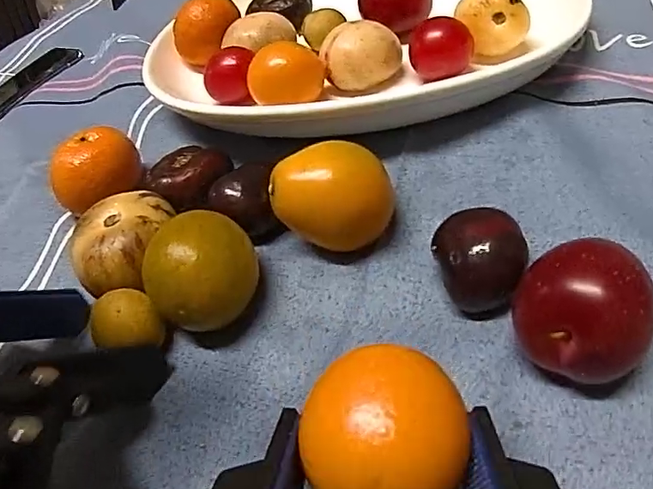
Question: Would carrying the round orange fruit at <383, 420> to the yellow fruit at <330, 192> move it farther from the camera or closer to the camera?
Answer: farther

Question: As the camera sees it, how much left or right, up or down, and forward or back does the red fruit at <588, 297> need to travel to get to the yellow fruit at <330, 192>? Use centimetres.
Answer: left by 6.6 cm / up by 3.2 cm / forward by 4.2 cm

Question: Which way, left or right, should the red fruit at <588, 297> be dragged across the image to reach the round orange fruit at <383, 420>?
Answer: left

